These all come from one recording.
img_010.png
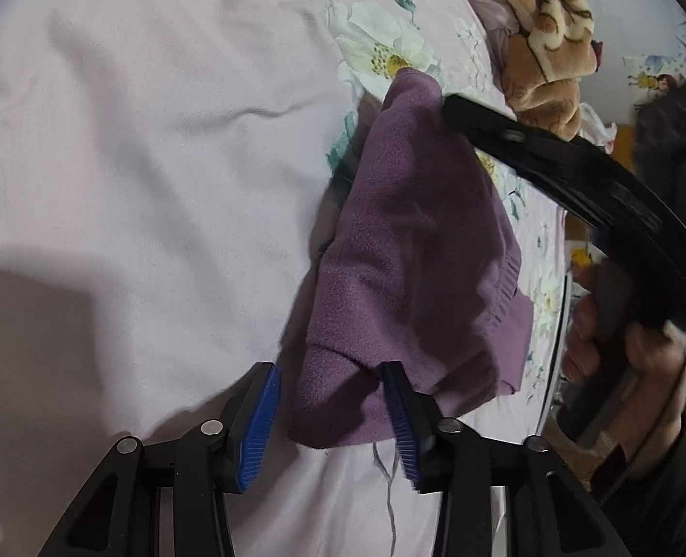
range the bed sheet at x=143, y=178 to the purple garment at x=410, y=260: 113 millimeters
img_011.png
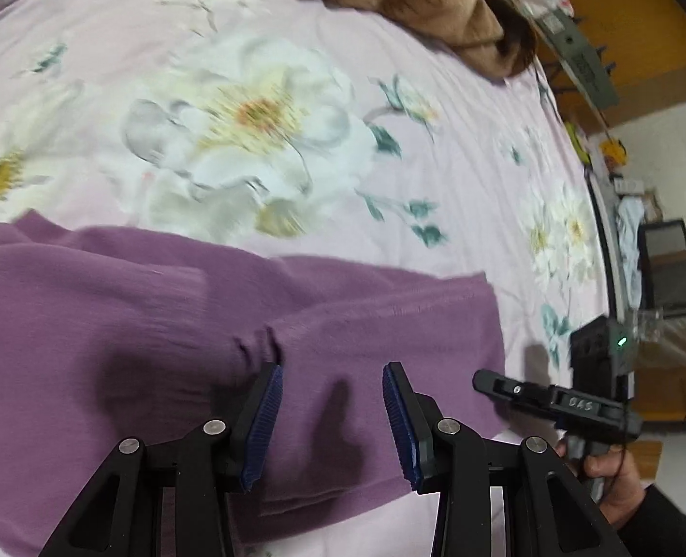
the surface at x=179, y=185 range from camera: 155 millimeters
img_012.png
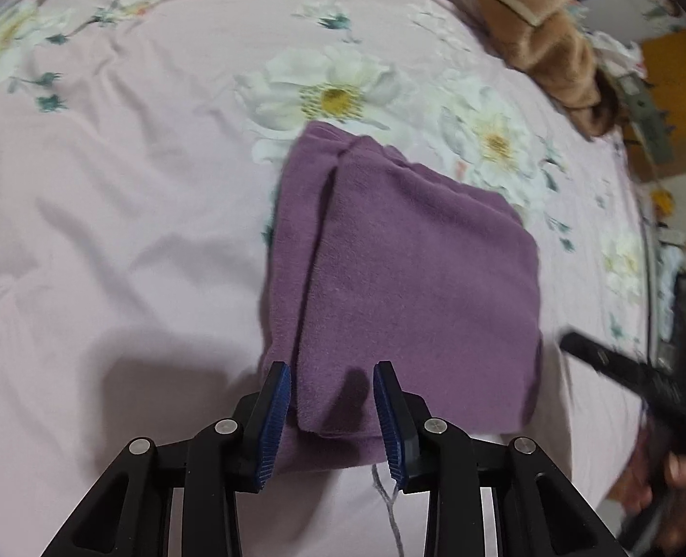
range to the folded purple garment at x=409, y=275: 150 millimeters
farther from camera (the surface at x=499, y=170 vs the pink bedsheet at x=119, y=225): the surface at x=499, y=170
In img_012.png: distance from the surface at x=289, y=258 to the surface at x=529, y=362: 191 millimeters
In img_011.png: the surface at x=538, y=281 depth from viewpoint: 323 millimeters
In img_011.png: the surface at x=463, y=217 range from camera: 263 millimeters
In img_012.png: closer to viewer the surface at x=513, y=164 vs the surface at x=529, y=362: the surface at x=529, y=362
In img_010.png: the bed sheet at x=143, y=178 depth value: 77 millimeters
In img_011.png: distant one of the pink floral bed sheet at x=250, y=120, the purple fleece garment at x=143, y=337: the pink floral bed sheet
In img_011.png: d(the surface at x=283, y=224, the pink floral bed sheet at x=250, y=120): 84 millimeters
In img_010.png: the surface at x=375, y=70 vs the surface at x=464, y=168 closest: the surface at x=464, y=168
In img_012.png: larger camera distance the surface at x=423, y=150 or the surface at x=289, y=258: the surface at x=423, y=150
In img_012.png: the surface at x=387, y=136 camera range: 216 millimeters
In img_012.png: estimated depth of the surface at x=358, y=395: 134 millimeters
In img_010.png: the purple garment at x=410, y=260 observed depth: 132 millimeters
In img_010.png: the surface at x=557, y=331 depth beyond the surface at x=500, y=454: 669 millimeters
